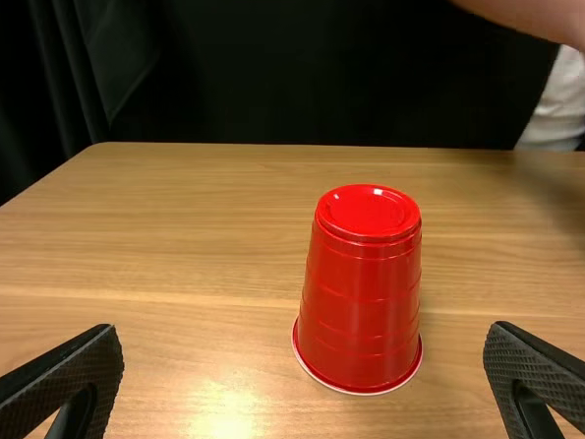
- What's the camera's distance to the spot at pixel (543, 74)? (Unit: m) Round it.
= 0.55
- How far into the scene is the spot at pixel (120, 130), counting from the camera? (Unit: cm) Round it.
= 70
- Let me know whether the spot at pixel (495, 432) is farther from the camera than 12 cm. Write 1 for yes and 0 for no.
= 1
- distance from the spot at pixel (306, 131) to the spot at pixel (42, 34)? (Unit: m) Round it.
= 0.45
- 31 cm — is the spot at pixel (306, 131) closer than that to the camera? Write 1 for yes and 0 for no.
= 0
